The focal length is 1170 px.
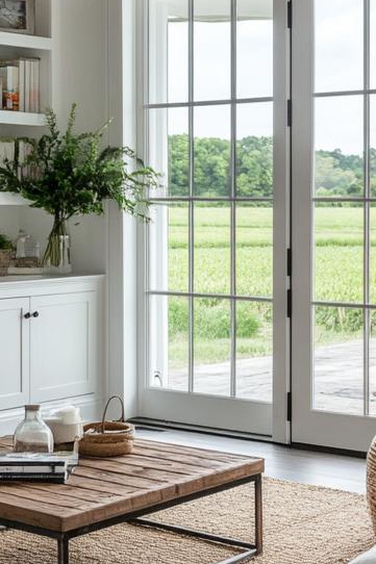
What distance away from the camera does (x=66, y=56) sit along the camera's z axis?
5971mm

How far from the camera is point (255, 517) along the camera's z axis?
149 inches

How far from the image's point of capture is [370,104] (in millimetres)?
5035

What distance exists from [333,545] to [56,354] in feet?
7.12

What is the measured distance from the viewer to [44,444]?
138 inches

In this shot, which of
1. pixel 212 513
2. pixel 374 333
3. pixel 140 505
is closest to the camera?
pixel 140 505

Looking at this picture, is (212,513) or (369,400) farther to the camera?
(369,400)

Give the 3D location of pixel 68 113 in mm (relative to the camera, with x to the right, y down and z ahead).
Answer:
(-616, -866, 5978)

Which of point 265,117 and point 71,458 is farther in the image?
point 265,117

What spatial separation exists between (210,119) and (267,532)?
224 centimetres

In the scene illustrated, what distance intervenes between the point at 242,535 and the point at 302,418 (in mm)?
1386

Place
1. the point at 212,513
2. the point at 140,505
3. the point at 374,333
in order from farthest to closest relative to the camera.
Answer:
1. the point at 374,333
2. the point at 212,513
3. the point at 140,505

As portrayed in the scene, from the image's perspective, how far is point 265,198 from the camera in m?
5.37

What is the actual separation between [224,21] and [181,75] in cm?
35

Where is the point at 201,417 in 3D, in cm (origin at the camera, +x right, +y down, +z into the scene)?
(6, 65, 569)

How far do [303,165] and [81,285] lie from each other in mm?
1272

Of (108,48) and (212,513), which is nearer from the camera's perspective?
(212,513)

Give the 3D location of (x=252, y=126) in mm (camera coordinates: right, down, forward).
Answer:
(298, -721, 5420)

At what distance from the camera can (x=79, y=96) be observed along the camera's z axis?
19.4ft

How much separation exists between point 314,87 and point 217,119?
1.83ft

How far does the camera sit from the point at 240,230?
5481 millimetres

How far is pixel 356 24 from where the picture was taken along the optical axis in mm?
5053

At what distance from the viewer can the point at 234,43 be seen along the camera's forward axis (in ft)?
17.9
